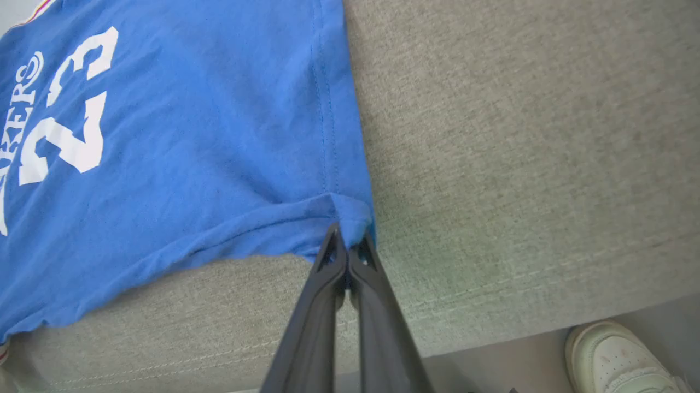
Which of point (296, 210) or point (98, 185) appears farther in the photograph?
point (98, 185)

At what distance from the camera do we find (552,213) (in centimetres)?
10.3

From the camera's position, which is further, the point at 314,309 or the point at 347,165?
the point at 347,165

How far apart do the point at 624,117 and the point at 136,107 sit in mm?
245

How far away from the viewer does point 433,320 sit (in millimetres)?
117

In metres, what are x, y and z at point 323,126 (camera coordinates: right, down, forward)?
(-0.012, -0.031, 0.124)

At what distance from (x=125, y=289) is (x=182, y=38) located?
0.491 feet

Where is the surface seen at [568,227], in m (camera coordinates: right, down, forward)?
(0.085, 0.013, 0.102)

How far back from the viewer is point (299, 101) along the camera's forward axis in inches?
5.04

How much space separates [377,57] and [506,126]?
0.065 m

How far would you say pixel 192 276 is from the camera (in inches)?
5.60

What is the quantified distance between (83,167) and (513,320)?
0.259 metres

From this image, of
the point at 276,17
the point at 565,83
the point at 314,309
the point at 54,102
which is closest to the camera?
the point at 314,309

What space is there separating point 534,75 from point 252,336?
0.586 feet

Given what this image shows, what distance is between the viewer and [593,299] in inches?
4.09

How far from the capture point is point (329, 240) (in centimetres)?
9.0

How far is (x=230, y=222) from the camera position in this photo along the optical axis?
13.0cm

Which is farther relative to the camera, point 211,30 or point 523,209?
point 211,30

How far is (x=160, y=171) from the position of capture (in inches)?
5.91

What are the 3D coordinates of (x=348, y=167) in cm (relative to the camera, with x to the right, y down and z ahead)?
(0.0, -1.2, 11.7)

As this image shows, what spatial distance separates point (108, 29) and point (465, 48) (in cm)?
24.1

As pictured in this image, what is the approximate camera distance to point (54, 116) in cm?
18.9

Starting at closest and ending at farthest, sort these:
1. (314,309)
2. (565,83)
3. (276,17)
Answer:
(314,309) < (565,83) < (276,17)
